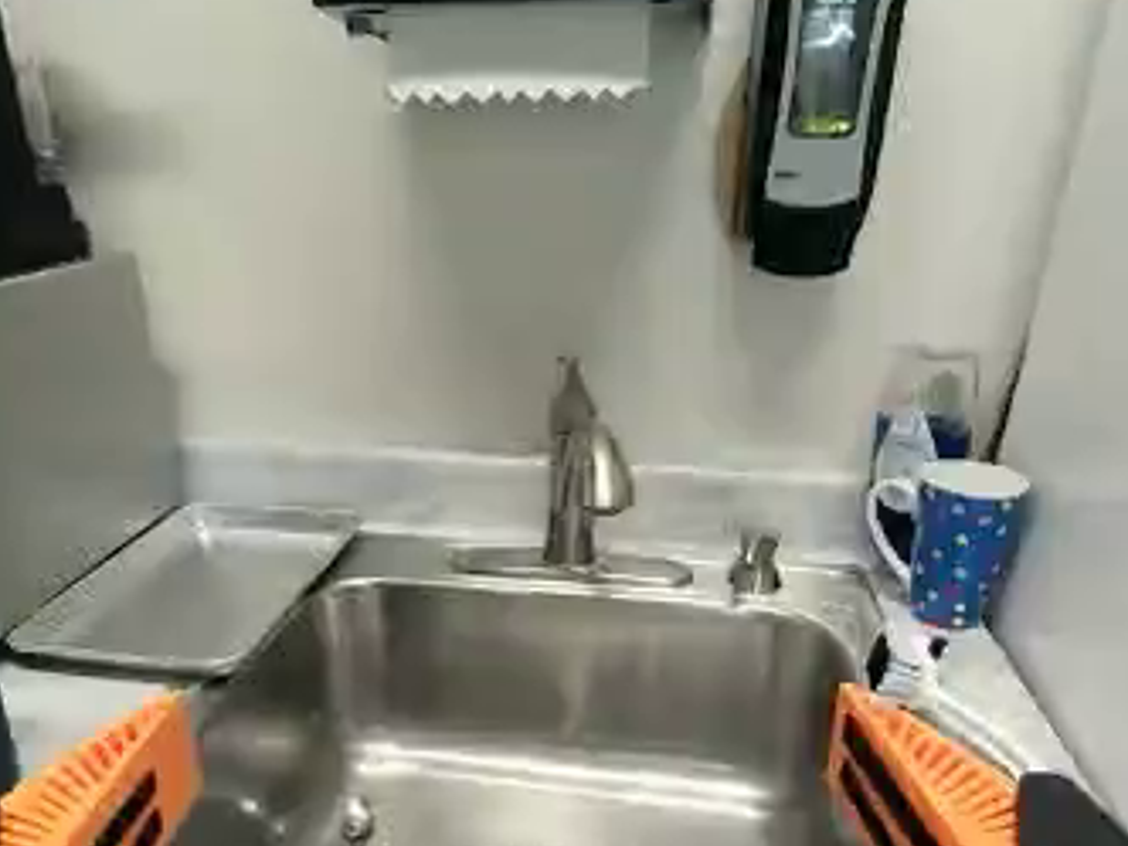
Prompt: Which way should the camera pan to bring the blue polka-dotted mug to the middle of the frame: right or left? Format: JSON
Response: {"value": "right"}

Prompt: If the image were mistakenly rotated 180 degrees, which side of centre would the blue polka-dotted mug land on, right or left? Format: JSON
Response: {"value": "left"}

